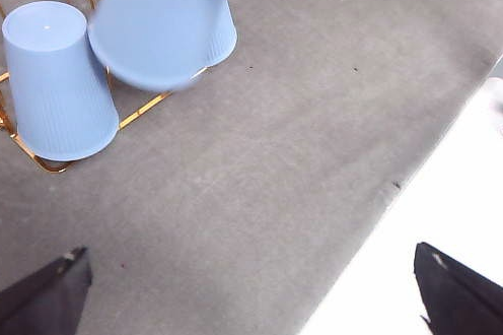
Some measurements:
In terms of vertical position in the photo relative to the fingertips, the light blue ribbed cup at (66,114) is further up.
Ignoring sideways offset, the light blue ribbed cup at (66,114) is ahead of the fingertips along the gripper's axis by 23.6 centimeters.
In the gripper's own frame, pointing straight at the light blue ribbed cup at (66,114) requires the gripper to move down.
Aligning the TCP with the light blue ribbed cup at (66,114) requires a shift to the left.
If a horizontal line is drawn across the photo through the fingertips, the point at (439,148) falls above it.
